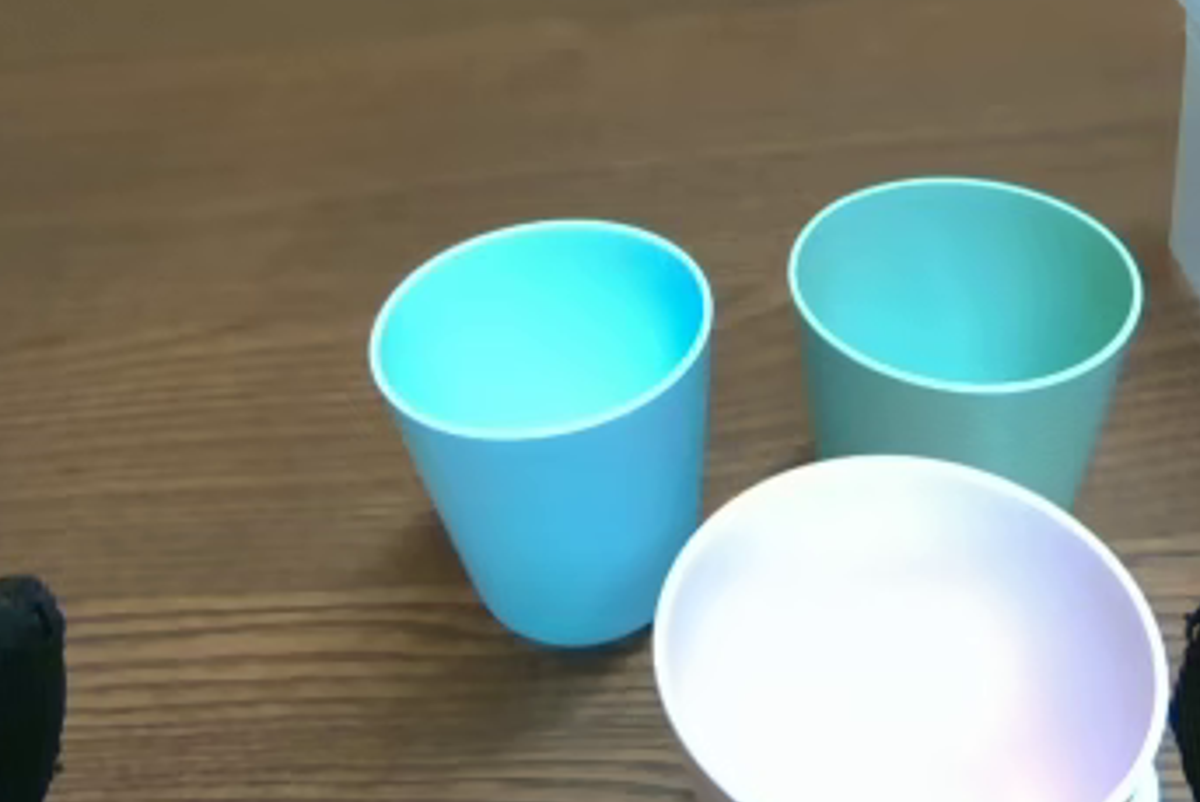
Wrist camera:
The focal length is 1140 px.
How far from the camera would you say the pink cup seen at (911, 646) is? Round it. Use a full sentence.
The distance from the camera to the pink cup seen at (911, 646) is 22 cm.
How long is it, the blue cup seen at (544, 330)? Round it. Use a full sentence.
The longest measurement of the blue cup seen at (544, 330) is around 10 cm.
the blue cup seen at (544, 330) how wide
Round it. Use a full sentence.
To grasp the blue cup seen at (544, 330), the gripper must open about 6 cm.
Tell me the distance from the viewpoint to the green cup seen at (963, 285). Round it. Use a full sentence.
The distance from the camera to the green cup seen at (963, 285) is 29 cm.
